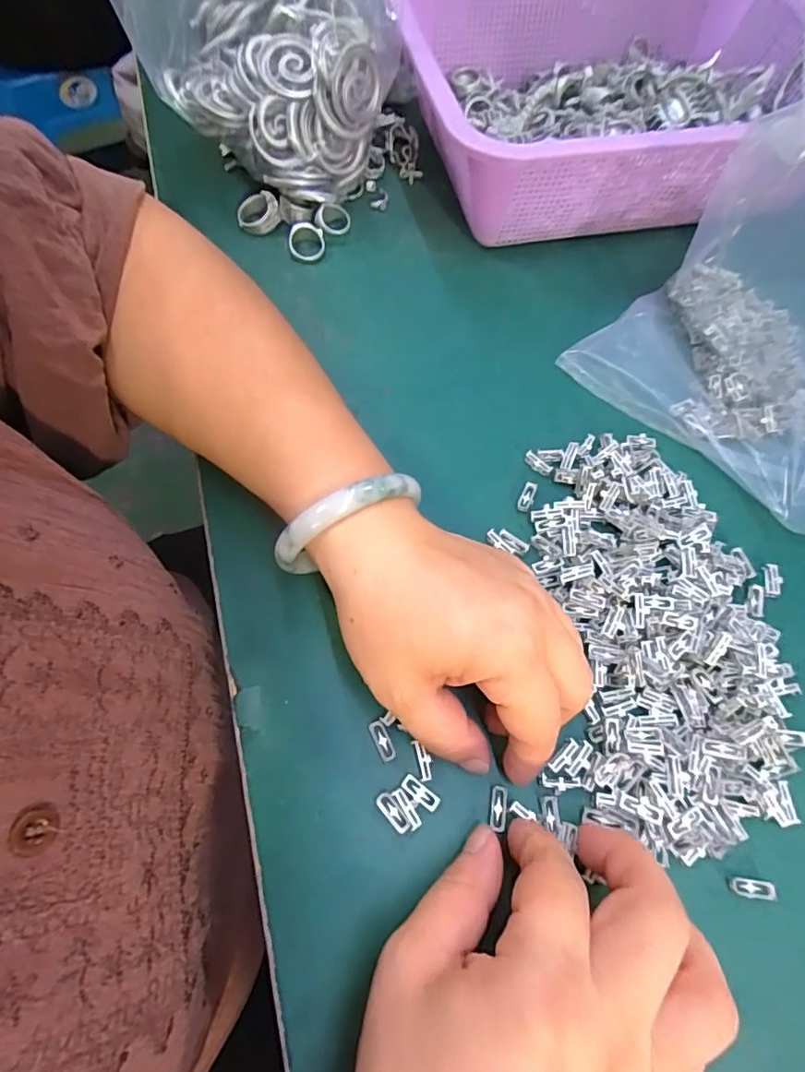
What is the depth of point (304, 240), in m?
0.339
